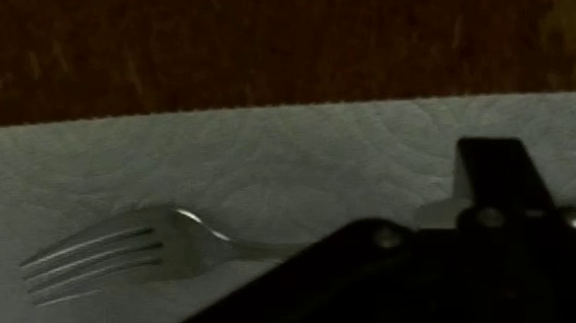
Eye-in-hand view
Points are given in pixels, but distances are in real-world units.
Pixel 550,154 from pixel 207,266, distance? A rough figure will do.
A string stretched from pixel 550,154 to pixel 207,266 would measure 4 in.
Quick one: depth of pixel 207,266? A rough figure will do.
The estimated depth of pixel 207,266 from the camera is 9 in.
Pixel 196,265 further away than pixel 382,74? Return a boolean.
True
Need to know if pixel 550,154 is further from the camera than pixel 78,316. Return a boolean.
False
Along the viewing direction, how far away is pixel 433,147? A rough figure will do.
Pixel 433,147 sits 8 in from the camera.
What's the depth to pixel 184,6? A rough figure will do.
Pixel 184,6 has a depth from the camera of 8 in.
